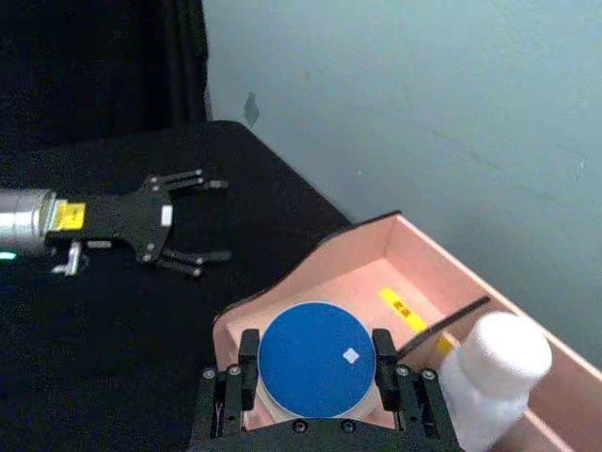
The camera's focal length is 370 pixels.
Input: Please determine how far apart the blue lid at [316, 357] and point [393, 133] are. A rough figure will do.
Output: 35 cm
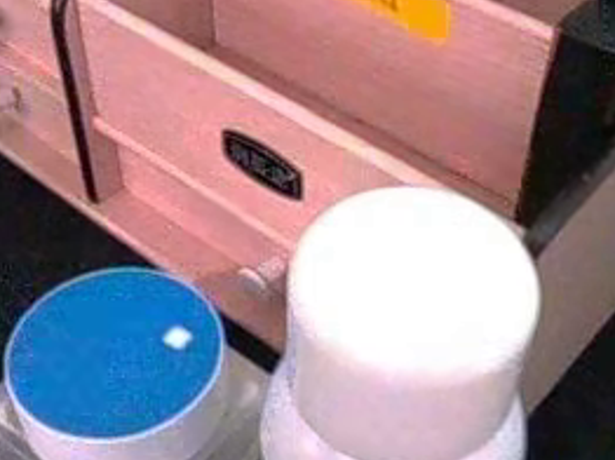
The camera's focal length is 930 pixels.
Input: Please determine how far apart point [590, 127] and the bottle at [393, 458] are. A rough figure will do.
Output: 12 cm
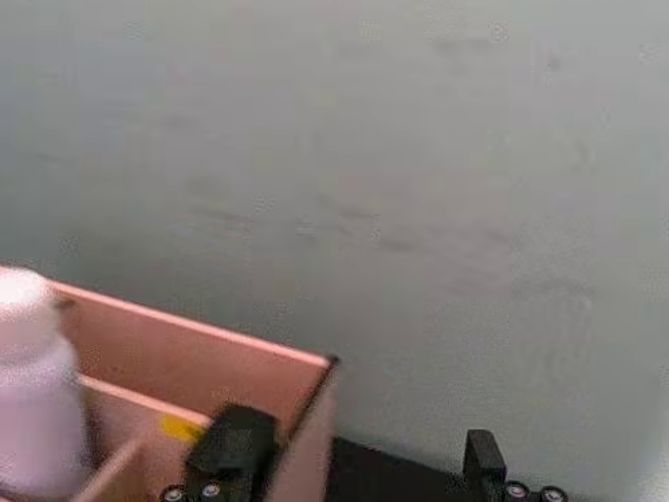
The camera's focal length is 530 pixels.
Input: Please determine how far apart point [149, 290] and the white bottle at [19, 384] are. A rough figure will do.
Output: 22 cm
